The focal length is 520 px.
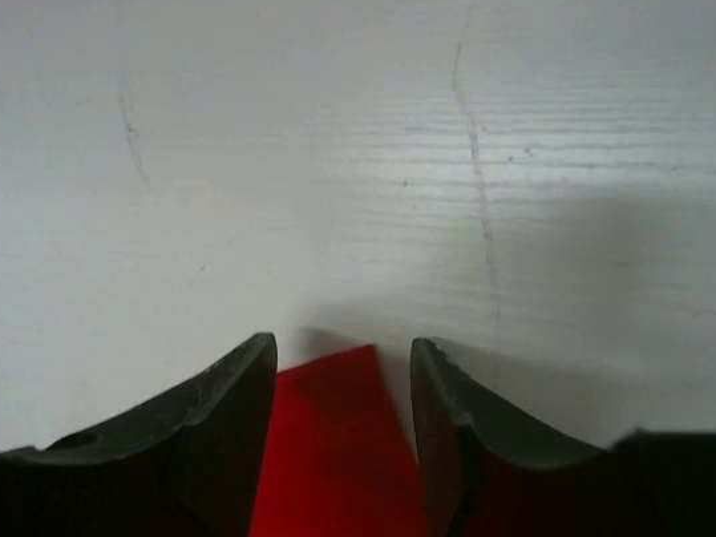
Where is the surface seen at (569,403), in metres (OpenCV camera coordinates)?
(0.055, 0.035, 0.133)

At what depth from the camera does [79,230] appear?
0.636 feet

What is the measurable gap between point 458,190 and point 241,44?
0.08 m

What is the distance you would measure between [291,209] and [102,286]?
8.5 cm

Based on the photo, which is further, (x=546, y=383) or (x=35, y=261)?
(x=35, y=261)

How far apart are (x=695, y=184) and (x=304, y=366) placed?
4.53 inches

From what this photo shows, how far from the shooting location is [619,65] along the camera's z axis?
0.401ft

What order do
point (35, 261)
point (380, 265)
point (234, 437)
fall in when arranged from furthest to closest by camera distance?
point (35, 261), point (380, 265), point (234, 437)

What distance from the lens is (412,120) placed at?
0.14 m

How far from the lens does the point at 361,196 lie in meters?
0.15

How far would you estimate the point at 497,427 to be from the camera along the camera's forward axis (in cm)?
8.1

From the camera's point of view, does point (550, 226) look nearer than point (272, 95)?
Yes

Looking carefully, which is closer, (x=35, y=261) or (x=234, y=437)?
(x=234, y=437)

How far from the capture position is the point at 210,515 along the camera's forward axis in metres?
0.09

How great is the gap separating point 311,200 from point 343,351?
0.05 meters

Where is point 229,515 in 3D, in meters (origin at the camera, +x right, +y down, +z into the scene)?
(-0.025, 0.048, 0.099)

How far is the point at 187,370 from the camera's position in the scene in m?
0.18

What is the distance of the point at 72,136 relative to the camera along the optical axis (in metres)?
0.19

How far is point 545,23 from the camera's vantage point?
128 mm

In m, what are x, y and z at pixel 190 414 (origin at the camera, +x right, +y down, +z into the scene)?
(-0.028, 0.025, 0.087)

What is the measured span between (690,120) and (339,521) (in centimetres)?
14.8

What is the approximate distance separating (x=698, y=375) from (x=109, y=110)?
19.6 centimetres

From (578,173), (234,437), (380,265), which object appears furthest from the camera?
(380,265)
